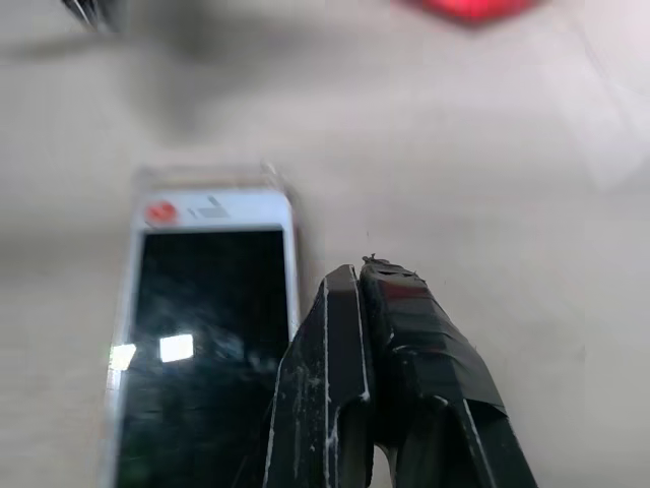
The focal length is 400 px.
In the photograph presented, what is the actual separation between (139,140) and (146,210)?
39 millimetres

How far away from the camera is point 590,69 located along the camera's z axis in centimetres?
22.7

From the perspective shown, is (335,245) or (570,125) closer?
(335,245)

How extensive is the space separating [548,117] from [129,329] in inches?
8.65

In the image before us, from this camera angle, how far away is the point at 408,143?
188mm

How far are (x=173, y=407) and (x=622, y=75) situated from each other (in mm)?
285

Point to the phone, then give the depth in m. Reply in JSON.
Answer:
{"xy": [204, 316], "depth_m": 0.138}

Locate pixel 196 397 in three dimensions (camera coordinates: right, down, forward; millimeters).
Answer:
(-39, 49, 127)

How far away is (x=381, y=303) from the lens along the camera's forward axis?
0.233 ft

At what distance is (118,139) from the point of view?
175 mm

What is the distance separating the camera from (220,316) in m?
0.138

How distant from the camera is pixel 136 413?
12.6 centimetres

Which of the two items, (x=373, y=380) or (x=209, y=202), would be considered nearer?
(x=373, y=380)

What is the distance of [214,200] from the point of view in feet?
0.520

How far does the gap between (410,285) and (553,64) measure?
21.8cm

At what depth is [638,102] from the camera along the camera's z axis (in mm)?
218

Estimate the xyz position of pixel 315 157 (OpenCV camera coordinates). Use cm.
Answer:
(-0.2, -3.9, 18.0)
